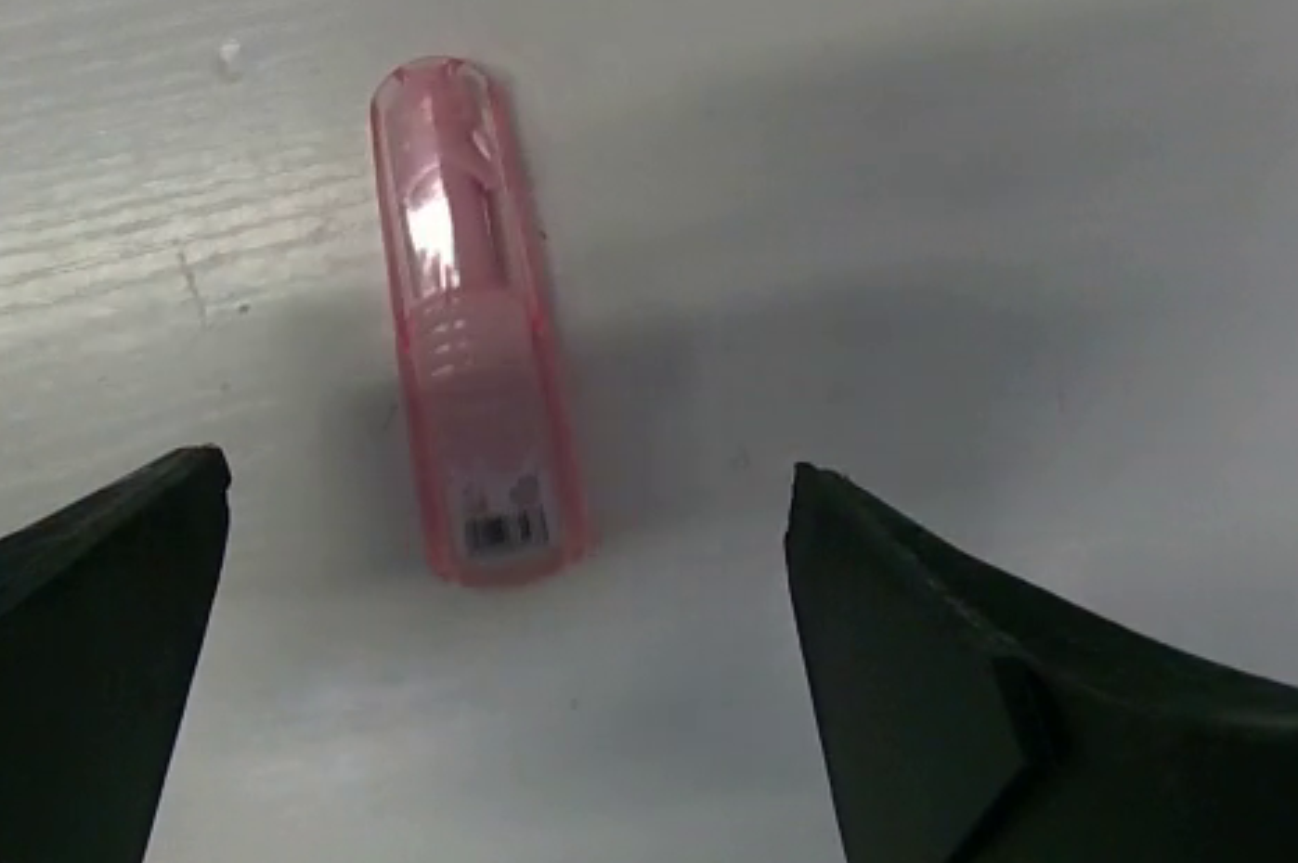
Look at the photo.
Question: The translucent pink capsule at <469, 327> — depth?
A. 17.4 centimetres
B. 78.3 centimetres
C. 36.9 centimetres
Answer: A

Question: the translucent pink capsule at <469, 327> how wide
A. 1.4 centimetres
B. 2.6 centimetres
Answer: B

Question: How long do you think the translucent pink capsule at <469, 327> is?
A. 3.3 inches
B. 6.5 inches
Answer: A

